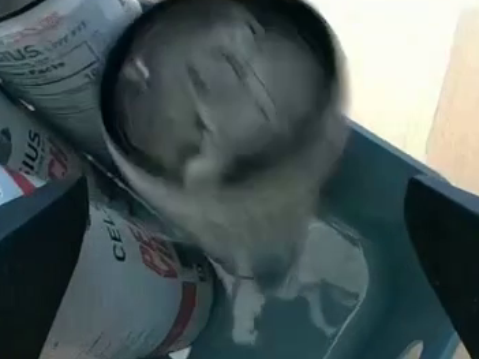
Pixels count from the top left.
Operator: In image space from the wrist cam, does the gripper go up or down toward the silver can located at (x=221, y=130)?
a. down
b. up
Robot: b.
